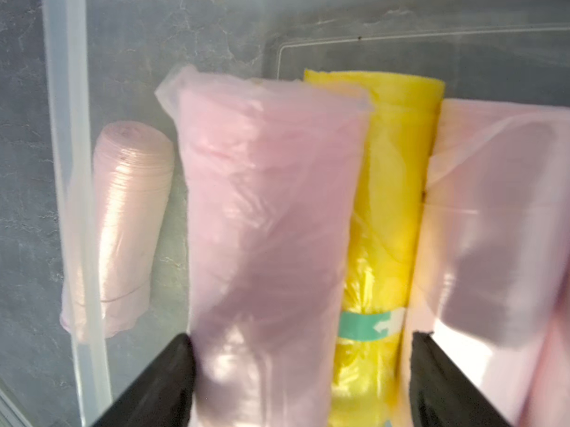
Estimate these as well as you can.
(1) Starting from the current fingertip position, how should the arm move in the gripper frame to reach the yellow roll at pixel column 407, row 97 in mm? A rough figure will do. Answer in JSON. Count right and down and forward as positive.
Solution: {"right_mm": 34, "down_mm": -64, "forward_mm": 36}
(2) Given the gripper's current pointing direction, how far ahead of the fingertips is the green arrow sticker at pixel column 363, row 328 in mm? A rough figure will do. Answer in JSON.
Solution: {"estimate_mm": 16}
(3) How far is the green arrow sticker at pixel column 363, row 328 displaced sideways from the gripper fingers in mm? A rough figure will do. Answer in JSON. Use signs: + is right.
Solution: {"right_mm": 23}
